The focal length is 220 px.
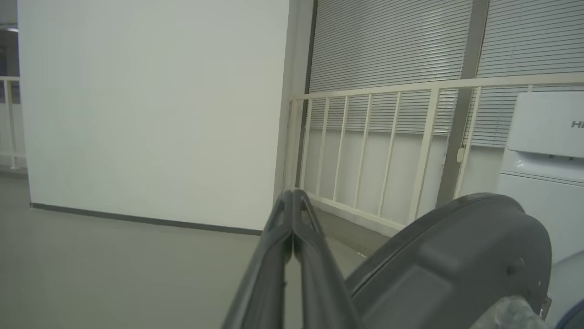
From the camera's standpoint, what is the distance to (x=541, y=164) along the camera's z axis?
334 mm

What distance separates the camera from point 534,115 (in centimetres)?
33.8

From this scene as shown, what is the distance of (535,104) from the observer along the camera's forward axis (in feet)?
1.11

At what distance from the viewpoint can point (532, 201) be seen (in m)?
0.34

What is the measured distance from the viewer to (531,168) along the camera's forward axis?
0.34 meters

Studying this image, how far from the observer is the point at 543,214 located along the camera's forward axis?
1.089 ft
